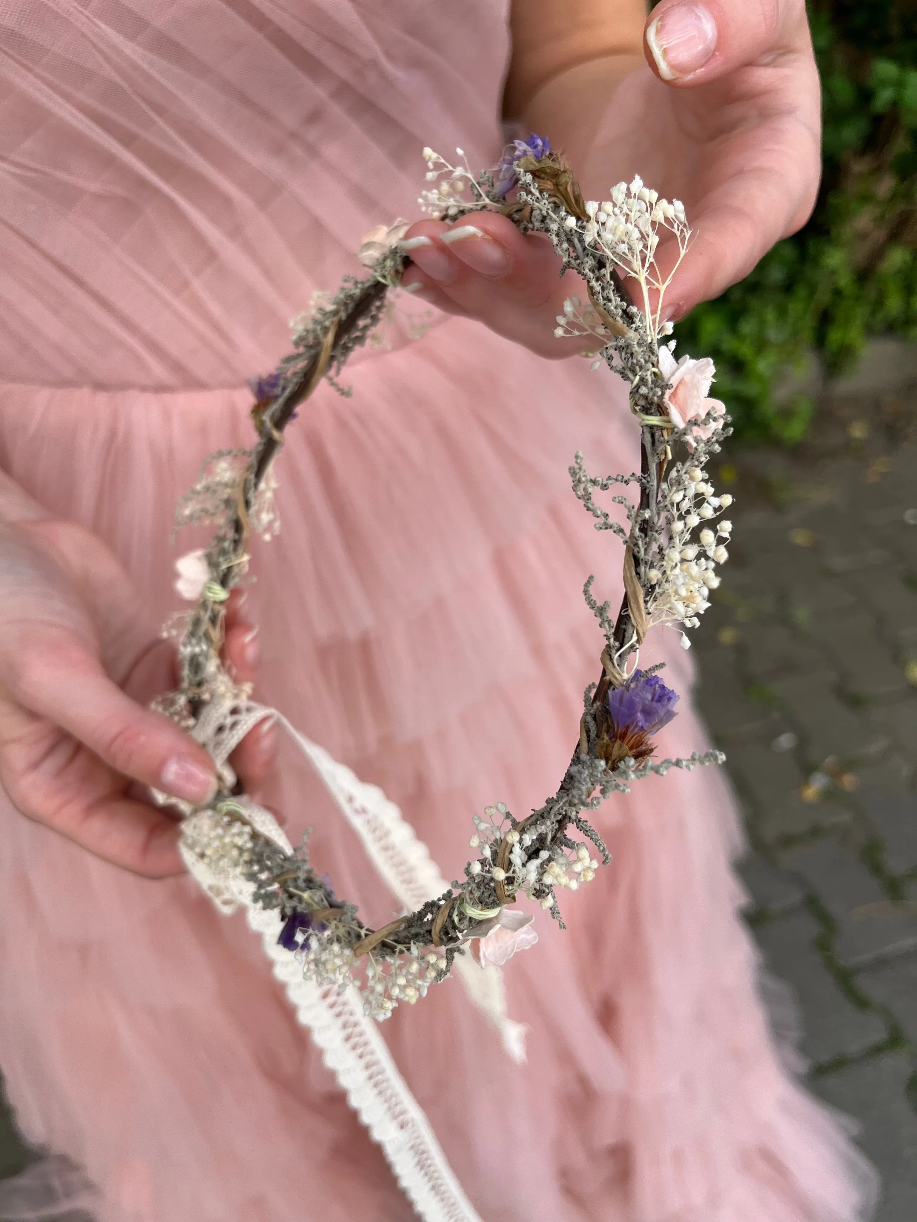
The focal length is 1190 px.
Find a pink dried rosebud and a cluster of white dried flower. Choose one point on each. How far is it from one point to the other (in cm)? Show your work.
Pink dried rosebud: pixel (690, 394), depth ≈ 27.8 cm
Cluster of white dried flower: pixel (689, 549), depth ≈ 27.3 cm
Difference in the image plane ≈ 3.6 cm
Depth difference = 27.8 − 27.3 = 0.5 cm
Total distance = √(difference in the image plane² + depth difference²) = √(3.6² + 0.5²) = 3.6 cm
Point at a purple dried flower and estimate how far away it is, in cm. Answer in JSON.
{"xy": [641, 705], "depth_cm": 27.1}
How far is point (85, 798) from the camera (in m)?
0.400
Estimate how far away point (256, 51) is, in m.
0.366
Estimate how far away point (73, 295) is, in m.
0.384
